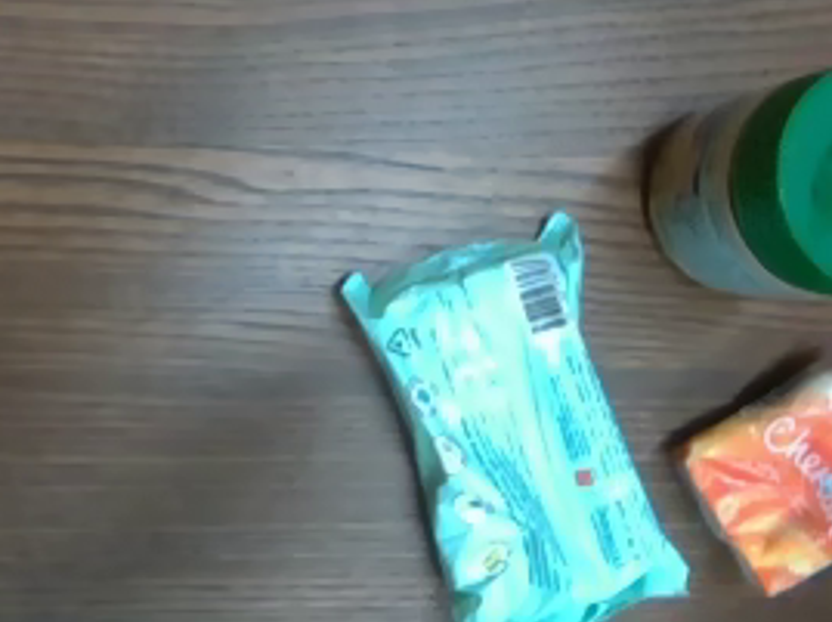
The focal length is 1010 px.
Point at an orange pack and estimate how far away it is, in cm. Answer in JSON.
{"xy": [821, 462], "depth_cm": 32.2}
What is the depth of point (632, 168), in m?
0.35
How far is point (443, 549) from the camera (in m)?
0.31
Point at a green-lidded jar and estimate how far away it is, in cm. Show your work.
Position in the image: (814, 184)
Edges: (816, 75), (816, 295)
Span in the image = 295 - 75 = 220 px
Physical span ~ 6.1 cm
Depth = focal length * physical span / span in the image = 1010 * 6.1 / 220 = 28.0 cm
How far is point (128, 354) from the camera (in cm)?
31.8
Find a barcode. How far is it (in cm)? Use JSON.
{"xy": [539, 295], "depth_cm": 32.0}
